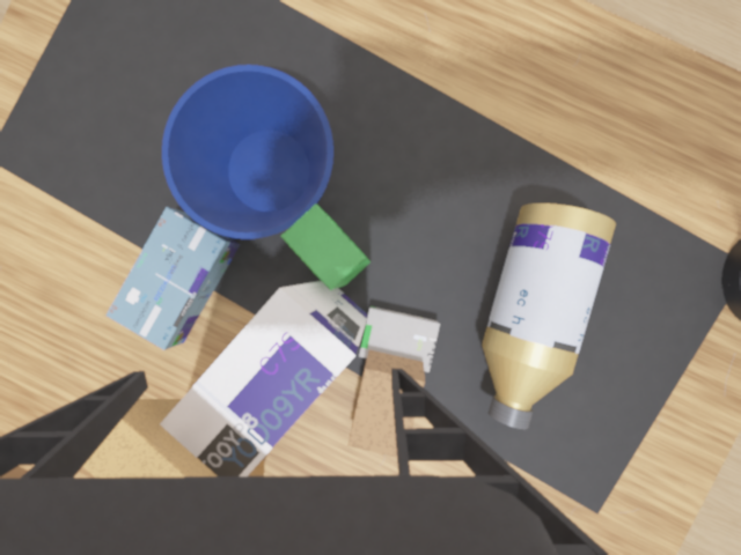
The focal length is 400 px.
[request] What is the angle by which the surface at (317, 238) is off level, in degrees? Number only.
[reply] 0
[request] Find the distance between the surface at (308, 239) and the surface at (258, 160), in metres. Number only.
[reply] 0.131
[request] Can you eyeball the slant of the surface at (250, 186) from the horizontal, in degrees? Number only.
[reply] 0
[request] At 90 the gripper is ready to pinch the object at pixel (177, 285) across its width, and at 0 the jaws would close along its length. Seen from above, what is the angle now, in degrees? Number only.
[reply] 59
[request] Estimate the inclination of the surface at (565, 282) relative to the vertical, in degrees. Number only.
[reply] 88
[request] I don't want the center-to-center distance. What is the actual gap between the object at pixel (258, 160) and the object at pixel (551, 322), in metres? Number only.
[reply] 0.145
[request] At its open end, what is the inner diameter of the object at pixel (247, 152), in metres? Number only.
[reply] 0.113
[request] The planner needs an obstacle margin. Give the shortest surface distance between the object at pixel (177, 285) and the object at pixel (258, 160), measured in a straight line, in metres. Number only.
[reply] 0.013
